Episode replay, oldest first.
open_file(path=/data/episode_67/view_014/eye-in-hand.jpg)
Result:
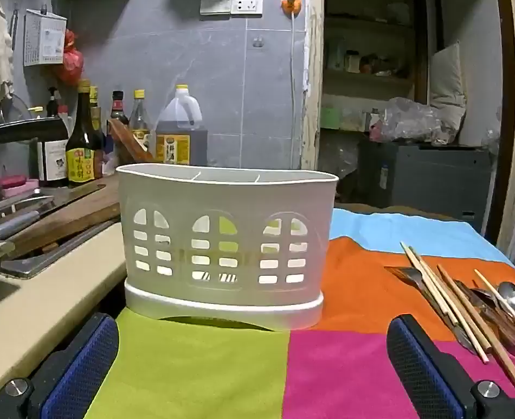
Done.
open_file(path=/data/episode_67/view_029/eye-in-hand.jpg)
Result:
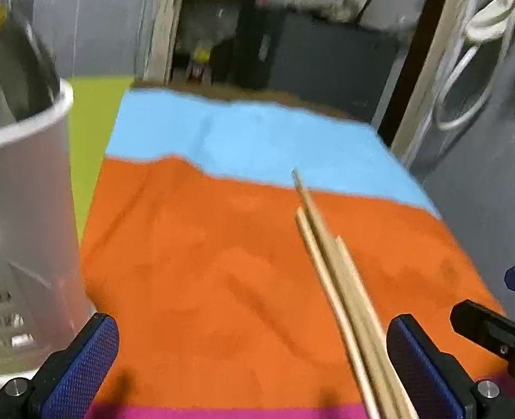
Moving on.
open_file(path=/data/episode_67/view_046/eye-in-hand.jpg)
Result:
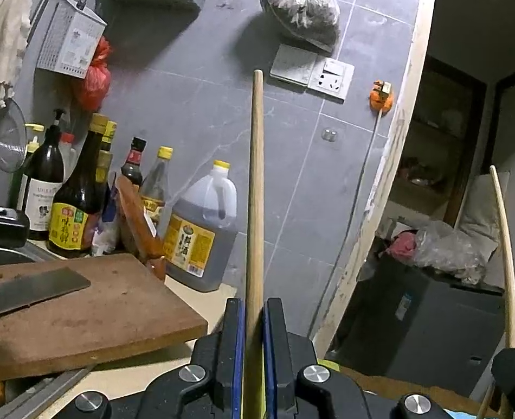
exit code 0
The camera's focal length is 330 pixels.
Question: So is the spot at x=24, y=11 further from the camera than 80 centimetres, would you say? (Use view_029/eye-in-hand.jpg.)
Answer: No.

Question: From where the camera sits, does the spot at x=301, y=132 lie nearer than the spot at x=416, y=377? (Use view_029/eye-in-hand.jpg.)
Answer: No.

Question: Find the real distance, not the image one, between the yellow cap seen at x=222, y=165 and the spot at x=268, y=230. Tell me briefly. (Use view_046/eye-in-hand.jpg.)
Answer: Best guess: 17.1 centimetres.

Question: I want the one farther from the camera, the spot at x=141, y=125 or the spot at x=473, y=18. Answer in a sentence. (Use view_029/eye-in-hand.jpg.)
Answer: The spot at x=473, y=18 is further.

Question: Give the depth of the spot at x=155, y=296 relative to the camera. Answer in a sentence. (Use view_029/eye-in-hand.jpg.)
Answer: That's 17.9 centimetres.

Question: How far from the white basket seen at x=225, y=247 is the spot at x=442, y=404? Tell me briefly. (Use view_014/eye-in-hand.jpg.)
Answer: Roughly 20.4 centimetres in a straight line.

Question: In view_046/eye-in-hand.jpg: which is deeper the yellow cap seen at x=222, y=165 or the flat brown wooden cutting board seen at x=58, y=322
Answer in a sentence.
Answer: The yellow cap lies farther out.

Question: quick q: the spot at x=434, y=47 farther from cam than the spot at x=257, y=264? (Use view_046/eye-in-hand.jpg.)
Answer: Yes.

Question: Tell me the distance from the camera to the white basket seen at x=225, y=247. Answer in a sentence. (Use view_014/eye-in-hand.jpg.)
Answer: It's 25.3 centimetres away.

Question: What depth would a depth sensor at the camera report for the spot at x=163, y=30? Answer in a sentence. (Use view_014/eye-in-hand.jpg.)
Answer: It's 82.1 centimetres away.

